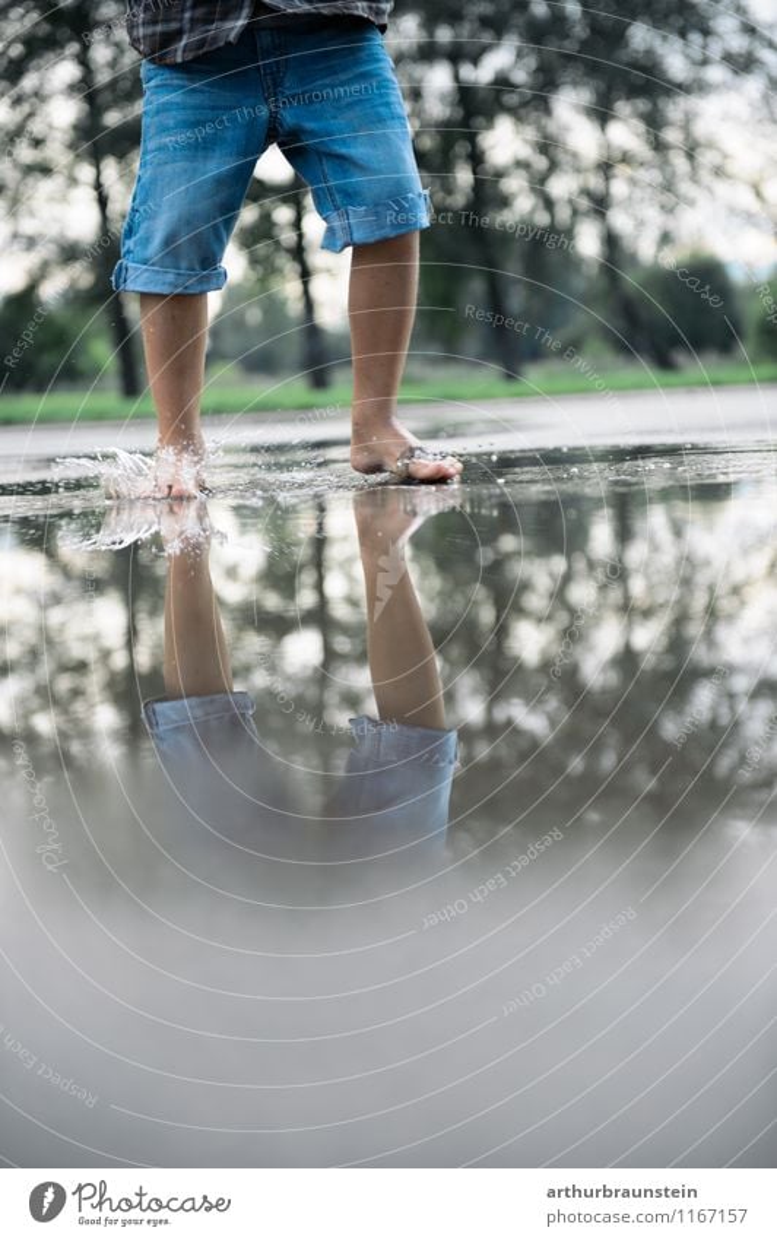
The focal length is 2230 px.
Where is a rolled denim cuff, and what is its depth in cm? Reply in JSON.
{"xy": [165, 279], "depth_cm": 335.6}
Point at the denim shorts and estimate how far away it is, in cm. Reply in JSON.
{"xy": [253, 116], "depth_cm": 330.4}
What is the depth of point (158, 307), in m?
3.40
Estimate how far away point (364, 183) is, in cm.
331.8
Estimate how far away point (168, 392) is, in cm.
342.8
